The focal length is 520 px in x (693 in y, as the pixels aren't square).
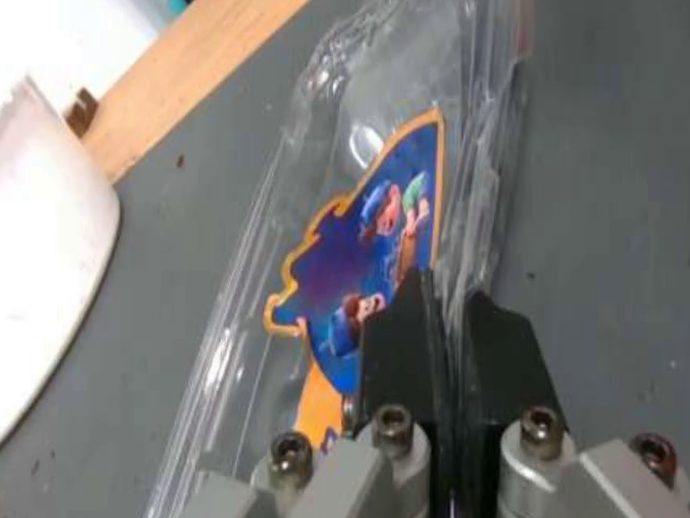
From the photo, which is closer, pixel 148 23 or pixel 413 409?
pixel 413 409

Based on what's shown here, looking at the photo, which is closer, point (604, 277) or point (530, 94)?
point (604, 277)

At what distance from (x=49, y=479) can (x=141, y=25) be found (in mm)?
583

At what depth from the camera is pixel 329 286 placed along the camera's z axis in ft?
0.538

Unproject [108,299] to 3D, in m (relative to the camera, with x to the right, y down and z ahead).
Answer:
(-0.143, 0.019, 0.328)

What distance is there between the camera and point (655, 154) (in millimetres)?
134

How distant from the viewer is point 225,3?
49.5 cm

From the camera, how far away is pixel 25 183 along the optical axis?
307mm

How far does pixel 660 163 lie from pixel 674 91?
0.020 m

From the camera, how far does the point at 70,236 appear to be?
32.9 cm

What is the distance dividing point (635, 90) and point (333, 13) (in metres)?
0.208

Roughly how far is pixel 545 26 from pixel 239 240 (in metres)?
0.154

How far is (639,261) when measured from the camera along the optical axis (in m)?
0.123

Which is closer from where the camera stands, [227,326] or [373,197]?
[373,197]

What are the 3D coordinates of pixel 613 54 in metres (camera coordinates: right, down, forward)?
(0.087, -0.050, 0.161)

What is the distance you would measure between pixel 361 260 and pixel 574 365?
67 millimetres

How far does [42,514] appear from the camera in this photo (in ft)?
0.834

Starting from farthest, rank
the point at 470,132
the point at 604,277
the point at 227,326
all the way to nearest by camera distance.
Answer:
the point at 227,326
the point at 470,132
the point at 604,277

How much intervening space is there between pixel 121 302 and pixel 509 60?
9.49 inches

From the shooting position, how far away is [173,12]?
2.614 feet

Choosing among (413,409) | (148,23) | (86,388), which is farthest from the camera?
(148,23)

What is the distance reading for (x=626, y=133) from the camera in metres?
0.143

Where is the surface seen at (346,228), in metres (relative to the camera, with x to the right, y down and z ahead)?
(0.001, -0.007, 0.172)
